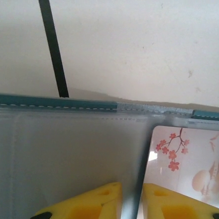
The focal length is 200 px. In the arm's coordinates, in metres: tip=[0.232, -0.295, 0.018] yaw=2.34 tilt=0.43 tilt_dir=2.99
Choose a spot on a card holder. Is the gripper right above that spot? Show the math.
Card holder: at (46, 99)
Spot straight below the gripper: (127, 184)
Offset right in the picture ≈ -0.035 m
Offset up in the picture ≈ 0.045 m
Picture right, in the arm's axes = (cos(yaw), sin(yaw)) = (cos(2.34), sin(2.34)) = (-0.696, 0.718)
Picture up, in the arm's axes = (-sin(yaw), cos(yaw)) = (-0.718, -0.696)
Move = offset right × picture right + offset up × picture up = -0.035 × (-0.696, 0.718) + 0.045 × (-0.718, -0.696) = (-0.008, -0.056) m
Goal = tip + move = (0.232, -0.295) + (-0.008, -0.056) = (0.224, -0.351) m
Distance to move = √((-0.008)² + (-0.056)²) = 0.057 m
Lined up (within 0.02 m)? 0.057 ≥ 0.02, so no
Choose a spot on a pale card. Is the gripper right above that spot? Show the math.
Pale card: at (195, 164)
Spot straight below the gripper: (127, 184)
Offset right in the picture ≈ 0.040 m
Offset up in the picture ≈ 0.006 m
Picture right, in the arm's axes = (cos(yaw), sin(yaw)) = (cos(2.34), sin(2.34)) = (-0.696, 0.718)
Picture up, in the arm's axes = (-sin(yaw), cos(yaw)) = (-0.718, -0.696)
Move = offset right × picture right + offset up × picture up = 0.040 × (-0.696, 0.718) + 0.006 × (-0.718, -0.696) = (-0.032, 0.025) m
Goal = tip + move = (0.232, -0.295) + (-0.032, 0.025) = (0.200, -0.270) m
Distance to move = √((-0.032)² + 0.025²) = 0.041 m
Lined up (within 0.02 m)? 0.041 ≥ 0.02, so no
